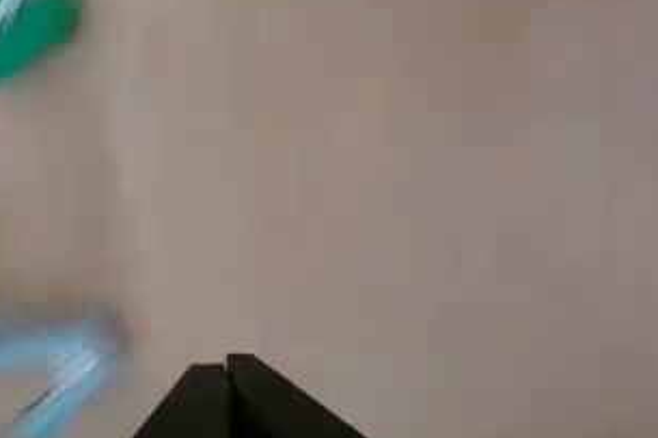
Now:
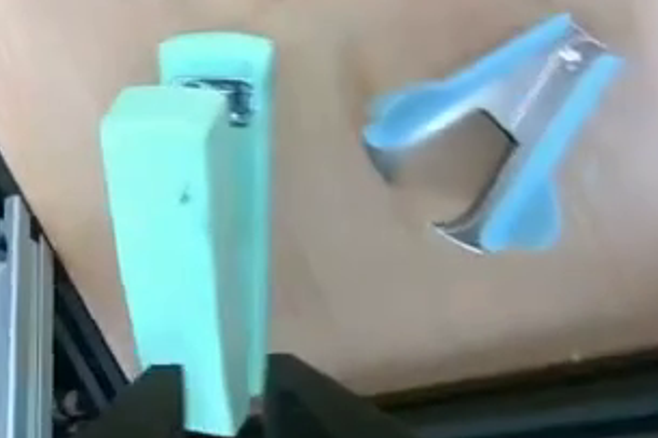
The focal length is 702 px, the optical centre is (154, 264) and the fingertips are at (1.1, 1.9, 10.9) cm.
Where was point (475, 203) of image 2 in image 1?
[19, 417]
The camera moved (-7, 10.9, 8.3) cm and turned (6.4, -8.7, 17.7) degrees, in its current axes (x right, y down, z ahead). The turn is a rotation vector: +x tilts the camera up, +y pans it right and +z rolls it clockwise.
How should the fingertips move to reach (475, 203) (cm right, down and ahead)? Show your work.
Same point in image 1: (19, 417)
Lens distortion: small
Corrected for the turn = (19, 417) rotated by (-6.4, 8.7, -17.7) degrees = (189, 517)
Shift in y = 517 - 203 = 314 px
Pixels from centre = 517 - 264 = 253 px
Depth = (focal length * move down - pixels from centre * move ahead) / shift = (702 * 10.9 - 253 * 8.3) / 314 = (7651.8 - 2099.9) / 314 = 5551.9 / 314 = 17.7 cm
Right of the camera = (x - centre x) * depth / focal length = (475 - 154) * 17.7 / 702 = 8.1 cm
Down from the camera = (y - centre y) * depth / focal length = (203 - 264) * 17.7 / 702 = -1.5 cm
Offset = (right, down, depth) - fingertips = (8.1, -1.5, 17.7) - (1.1, 1.9, 10.9) = (7.0, -3.4, 6.8) cm
Would the fingertips close on that exact spot? no
